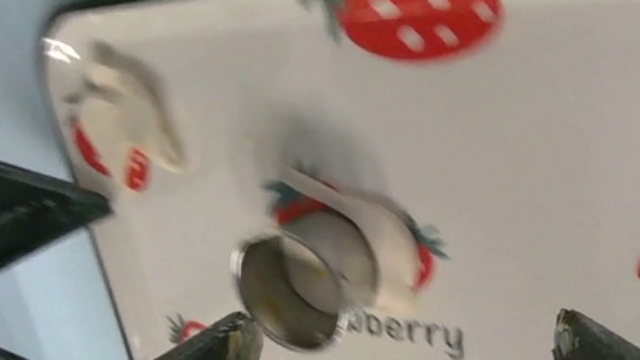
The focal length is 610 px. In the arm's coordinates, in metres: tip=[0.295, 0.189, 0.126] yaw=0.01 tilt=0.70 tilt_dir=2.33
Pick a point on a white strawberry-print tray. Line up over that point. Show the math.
White strawberry-print tray: pixel (541, 84)
Spot straight below the gripper: (542, 203)
Error right in the image ≈ -0.004 m
Error up in the image ≈ 0.044 m
Image right, in the arm's axes = (cos(yaw), sin(yaw)) = (cos(0.01), sin(0.01)) = (1.000, 0.010)
Image up, in the arm's axes = (-sin(yaw), cos(yaw)) = (-0.010, 1.000)
Move = error right × image right + error up × image up = -0.004 × (1.000, 0.010) + 0.044 × (-0.010, 1.000) = (-0.004, 0.044) m
Goal = tip + move = (0.295, 0.189) + (-0.004, 0.044) = (0.291, 0.233) m
Distance to move = √((-0.004)² + 0.044²) = 0.044 m
Lined up before the move (within 0.02 m)? 0.044 ≥ 0.02, so no
